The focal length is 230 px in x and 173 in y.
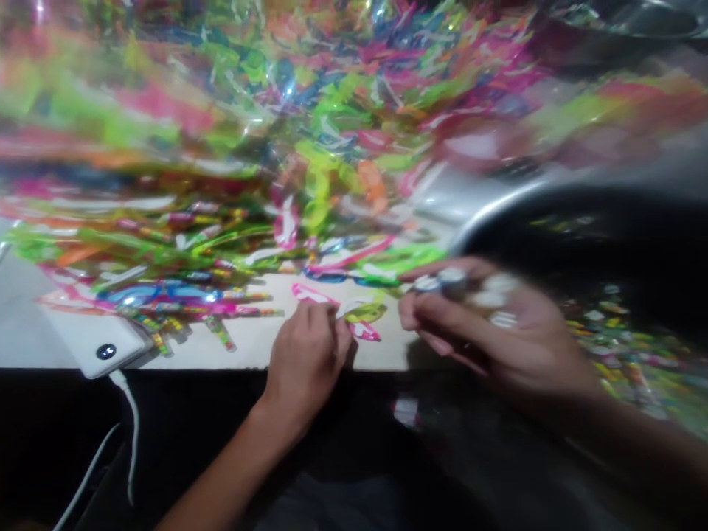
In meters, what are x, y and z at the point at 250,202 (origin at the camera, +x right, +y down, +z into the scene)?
(-0.129, -0.106, 0.270)

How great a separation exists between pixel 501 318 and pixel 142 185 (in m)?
0.34

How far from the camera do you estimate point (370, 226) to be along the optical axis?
0.36 meters

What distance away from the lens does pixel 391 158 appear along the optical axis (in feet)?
1.50

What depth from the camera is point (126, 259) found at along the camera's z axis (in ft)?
0.66

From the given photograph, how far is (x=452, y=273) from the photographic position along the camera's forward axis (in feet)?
0.53

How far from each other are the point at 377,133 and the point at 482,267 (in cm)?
45.9

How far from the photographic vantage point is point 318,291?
0.32 m

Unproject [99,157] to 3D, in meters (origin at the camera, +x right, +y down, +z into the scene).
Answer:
(-0.230, -0.133, 0.164)

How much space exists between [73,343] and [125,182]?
236mm

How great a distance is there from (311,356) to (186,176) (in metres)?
0.27

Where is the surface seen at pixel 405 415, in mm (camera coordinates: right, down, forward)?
(115, 476, 600)

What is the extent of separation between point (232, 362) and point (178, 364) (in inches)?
2.51

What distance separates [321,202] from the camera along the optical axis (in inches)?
12.12

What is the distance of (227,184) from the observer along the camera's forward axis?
246mm

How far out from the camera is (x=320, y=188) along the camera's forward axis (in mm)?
306

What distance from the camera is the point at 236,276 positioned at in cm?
27.6
